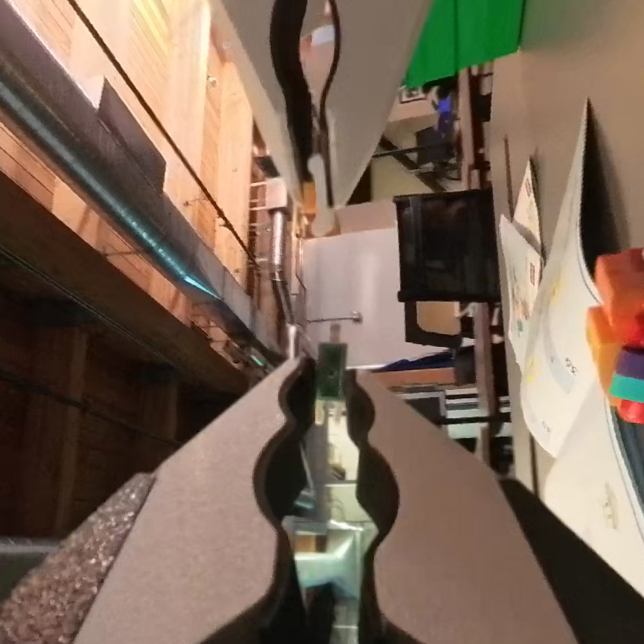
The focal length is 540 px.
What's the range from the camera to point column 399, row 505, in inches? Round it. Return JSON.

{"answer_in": 3}

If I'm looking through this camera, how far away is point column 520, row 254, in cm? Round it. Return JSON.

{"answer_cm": 47}

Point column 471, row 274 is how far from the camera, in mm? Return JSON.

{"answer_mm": 2185}

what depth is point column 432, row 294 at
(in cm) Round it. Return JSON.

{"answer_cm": 216}

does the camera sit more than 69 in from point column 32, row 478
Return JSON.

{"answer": true}

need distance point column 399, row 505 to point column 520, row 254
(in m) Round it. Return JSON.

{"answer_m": 0.42}

